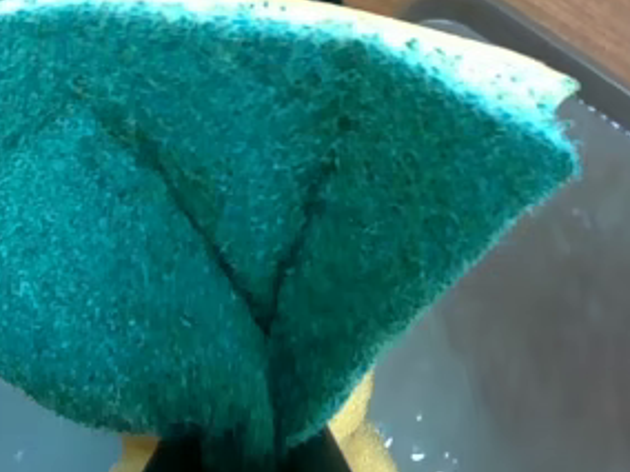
Tell me the distance from the viewpoint to point (327, 393).
=> 7.4 cm
Tell me the distance from the viewpoint to the green scouring sponge at (209, 202).
=> 7.2 cm
Tell me the distance from the viewpoint to point (582, 191).
=> 38.3 cm
